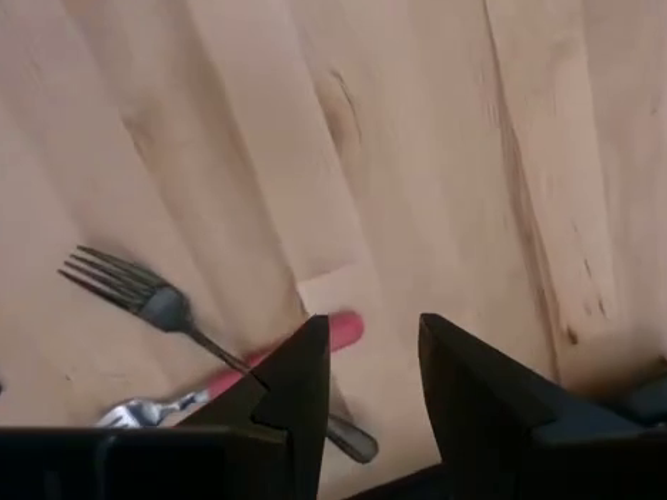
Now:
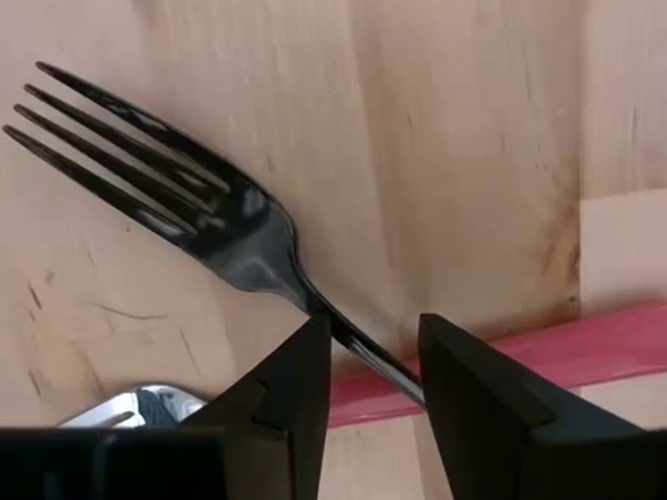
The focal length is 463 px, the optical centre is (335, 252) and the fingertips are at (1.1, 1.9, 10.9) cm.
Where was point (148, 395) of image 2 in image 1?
[130, 406]
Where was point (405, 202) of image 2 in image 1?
[224, 294]
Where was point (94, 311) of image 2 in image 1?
[99, 377]
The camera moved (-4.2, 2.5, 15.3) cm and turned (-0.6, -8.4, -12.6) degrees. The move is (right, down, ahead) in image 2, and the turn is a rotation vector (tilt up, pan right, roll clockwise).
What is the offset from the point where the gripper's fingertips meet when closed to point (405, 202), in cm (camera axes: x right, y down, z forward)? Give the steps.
Match in image 1: (224, 294)
Lens distortion: small
Without the rotation = (224, 294) rotated by (0.6, 8.4, 12.6) degrees = (288, 271)
Disparity in x = 288 − 405 = -117 px
Pixels from centre = 288 − 335 = -47 px
Depth = (focal length × move right − pixels from centre × move ahead) ÷ disparity = (463 × (-4.2) − (-47) × 15.3) ÷ (-117) = (-1944.6 − (-719.1)) ÷ (-117) = -1225.5 ÷ (-117) = 10.5 cm
Right of the camera = (x − centre x) × depth ÷ focal length = (405 − 335) × 10.5 ÷ 463 = 1.6 cm
Down from the camera = (y − centre y) × depth ÷ focal length = (202 − 252) × 10.5 ÷ 463 = -1.1 cm
Offset = (right, down, depth) − fingertips = (1.6, -1.1, 10.5) − (1.1, 1.9, 10.9) = (0.5, -3.0, -0.4) cm
Between the fingers? no
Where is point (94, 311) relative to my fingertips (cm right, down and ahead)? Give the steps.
Match in image 1: (99, 377)
Lens distortion: small
Without the rotation = (99, 377) rotated by (0.6, 8.4, 12.6) degrees = (160, 320)
Disparity in x = 160 − 94 = 66 px
Pixels from centre = 160 − 335 = -175 px
Depth = (focal length × move right − pixels from centre × move ahead) ÷ disparity = (463 × (-4.2) − (-175) × 15.3) ÷ 66 = (-1944.6 − (-2677.5)) ÷ 66 = 732.9 ÷ 66 = 11.1 cm
Right of the camera = (x − centre x) × depth ÷ focal length = (94 − 335) × 11.1 ÷ 463 = -5.8 cm
Down from the camera = (y − centre y) × depth ÷ focal length = (311 − 252) × 11.1 ÷ 463 = 1.4 cm
Offset = (right, down, depth) − fingertips = (-5.8, 1.4, 11.1) − (1.1, 1.9, 10.9) = (-6.9, -0.5, 0.2) cm
Between the fingers? no
